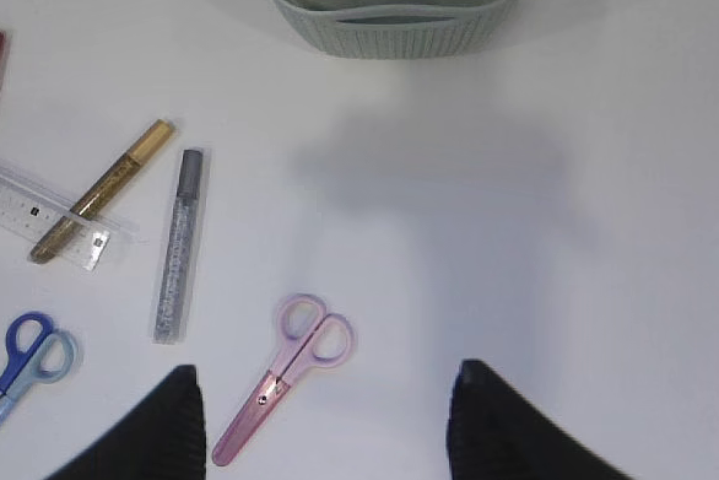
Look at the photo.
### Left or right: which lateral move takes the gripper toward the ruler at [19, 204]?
Left

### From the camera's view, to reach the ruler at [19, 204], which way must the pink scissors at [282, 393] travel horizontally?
Left

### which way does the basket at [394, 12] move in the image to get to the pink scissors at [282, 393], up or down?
Down

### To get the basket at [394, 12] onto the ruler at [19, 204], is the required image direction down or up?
Down

